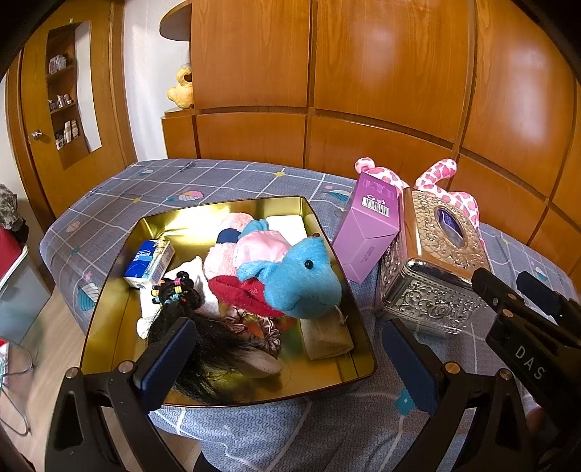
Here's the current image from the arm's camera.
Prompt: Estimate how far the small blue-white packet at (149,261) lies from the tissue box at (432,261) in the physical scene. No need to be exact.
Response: Approximately 33 centimetres.

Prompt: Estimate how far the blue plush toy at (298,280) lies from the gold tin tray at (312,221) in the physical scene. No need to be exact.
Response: Approximately 15 centimetres.

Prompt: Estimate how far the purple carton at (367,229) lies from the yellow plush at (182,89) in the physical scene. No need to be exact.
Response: Approximately 78 centimetres.

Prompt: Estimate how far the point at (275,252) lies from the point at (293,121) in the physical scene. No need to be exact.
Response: Approximately 45 centimetres.

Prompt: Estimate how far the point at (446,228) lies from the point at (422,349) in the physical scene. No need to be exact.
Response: Approximately 19 centimetres.

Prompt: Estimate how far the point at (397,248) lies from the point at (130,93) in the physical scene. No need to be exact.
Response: Approximately 203 centimetres.

